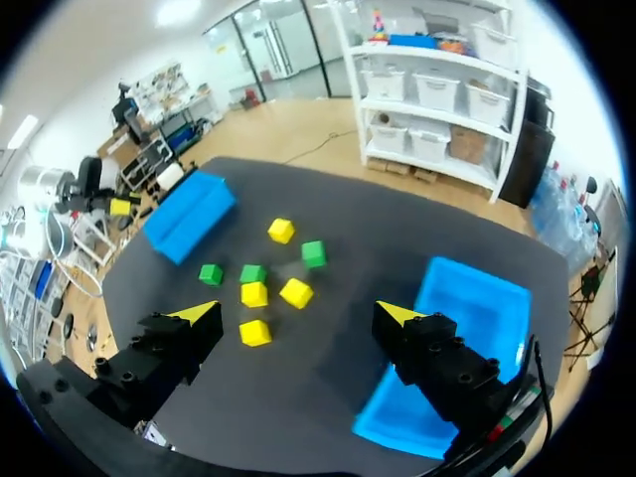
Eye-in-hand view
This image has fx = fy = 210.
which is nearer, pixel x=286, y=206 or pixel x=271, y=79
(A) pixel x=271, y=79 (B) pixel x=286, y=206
B
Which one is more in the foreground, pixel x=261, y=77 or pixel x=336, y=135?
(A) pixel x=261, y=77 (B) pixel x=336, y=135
B
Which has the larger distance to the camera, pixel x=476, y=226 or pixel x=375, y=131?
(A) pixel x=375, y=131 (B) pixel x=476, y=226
A
